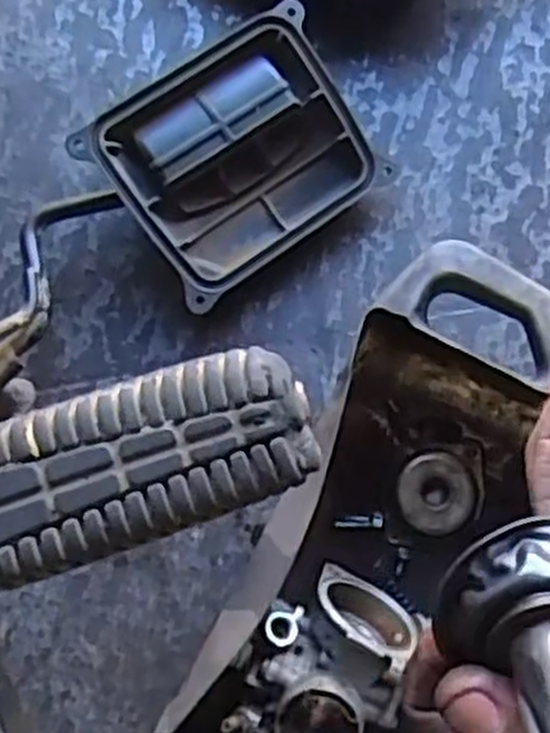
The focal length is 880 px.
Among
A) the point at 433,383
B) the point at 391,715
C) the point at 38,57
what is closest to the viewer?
the point at 391,715

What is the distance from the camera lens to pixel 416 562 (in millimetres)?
511

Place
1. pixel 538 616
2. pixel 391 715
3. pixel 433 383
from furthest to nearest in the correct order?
pixel 433 383 > pixel 391 715 > pixel 538 616

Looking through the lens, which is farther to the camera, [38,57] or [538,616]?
[38,57]

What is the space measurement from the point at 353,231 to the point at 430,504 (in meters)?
0.18

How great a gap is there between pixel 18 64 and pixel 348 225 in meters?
0.24

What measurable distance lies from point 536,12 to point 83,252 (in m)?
0.34

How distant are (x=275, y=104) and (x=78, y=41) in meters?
0.15

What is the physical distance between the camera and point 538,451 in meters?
0.25

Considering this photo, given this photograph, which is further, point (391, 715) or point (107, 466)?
point (391, 715)

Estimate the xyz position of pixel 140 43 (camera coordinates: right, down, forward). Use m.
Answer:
(-0.089, -0.216, 0.584)

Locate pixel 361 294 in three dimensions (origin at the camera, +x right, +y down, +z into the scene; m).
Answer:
(0.055, -0.045, 0.549)

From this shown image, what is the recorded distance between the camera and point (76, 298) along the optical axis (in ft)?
1.83

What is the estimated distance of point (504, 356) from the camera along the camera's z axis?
0.53 m

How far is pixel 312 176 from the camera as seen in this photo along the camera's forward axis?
552mm

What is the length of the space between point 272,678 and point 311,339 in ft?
0.65

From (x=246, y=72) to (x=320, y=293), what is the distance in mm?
143

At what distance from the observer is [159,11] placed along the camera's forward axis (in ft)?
1.93

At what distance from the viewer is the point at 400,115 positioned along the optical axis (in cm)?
56.2

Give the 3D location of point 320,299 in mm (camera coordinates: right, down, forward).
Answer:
(29, -43, 549)

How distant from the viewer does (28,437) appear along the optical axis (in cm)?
23.2

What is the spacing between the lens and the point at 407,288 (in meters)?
0.46

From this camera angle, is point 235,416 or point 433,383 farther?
point 433,383
